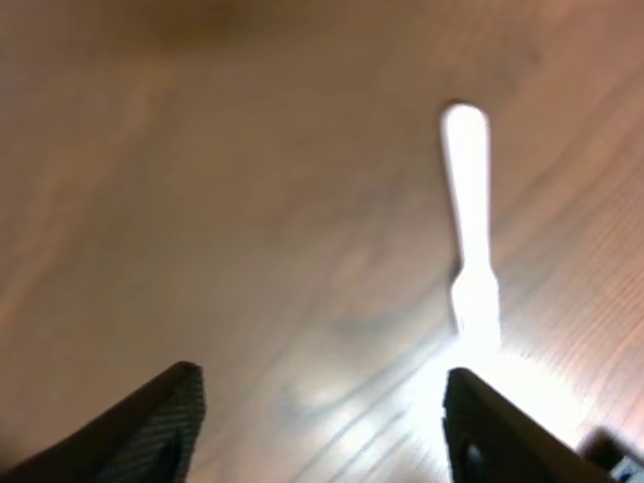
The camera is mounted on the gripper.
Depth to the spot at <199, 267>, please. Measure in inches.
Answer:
11.4 inches
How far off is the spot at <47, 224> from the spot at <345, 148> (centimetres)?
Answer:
20.2 centimetres
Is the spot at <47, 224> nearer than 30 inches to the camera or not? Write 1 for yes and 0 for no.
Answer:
1
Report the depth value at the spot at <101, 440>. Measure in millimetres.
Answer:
65 millimetres
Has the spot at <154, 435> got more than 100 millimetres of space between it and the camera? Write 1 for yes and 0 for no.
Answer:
0
